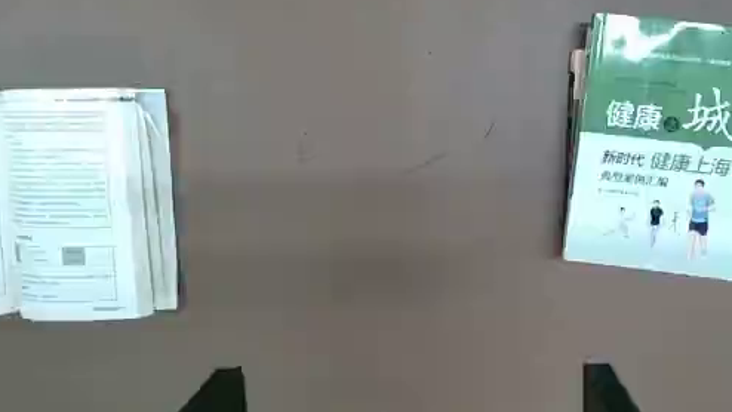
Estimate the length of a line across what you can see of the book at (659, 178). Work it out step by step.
Real size ≈ 23.8 cm
Edges: (649, 268), (679, 21)
Size in pixels = √((679 − 649)² + (268 − 21)²) = 249 px
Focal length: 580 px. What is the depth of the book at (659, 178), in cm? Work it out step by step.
Depth = focal length × real size / size in pixels = 580 × 23.8 / 249 = 55.4 cm
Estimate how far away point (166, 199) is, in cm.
61.1
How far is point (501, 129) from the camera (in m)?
0.593
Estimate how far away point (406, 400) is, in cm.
62.7
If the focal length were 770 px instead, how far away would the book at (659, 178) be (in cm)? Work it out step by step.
Depth = focal length × real size / size in pixels = 770 × 23.8 / 249 = 73.6 cm
